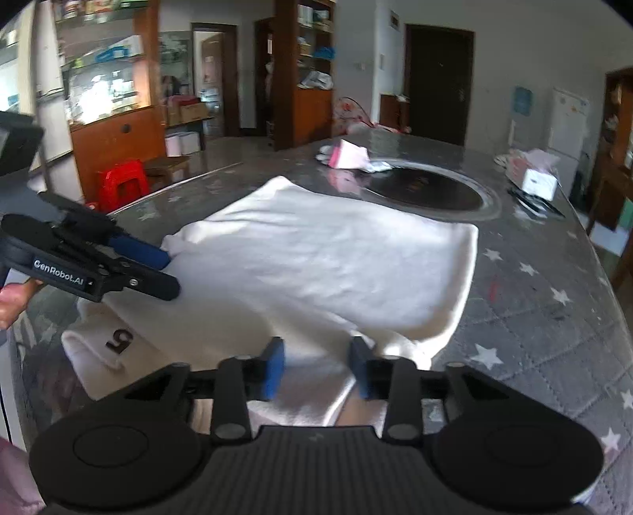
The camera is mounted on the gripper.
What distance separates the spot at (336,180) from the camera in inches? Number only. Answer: 18.5
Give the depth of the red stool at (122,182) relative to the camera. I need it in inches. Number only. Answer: 57.4
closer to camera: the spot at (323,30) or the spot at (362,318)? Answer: spot at (362,318)
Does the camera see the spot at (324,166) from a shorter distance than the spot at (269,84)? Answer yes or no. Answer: Yes
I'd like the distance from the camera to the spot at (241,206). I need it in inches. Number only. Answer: 13.7
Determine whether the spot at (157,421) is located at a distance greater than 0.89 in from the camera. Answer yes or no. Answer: Yes
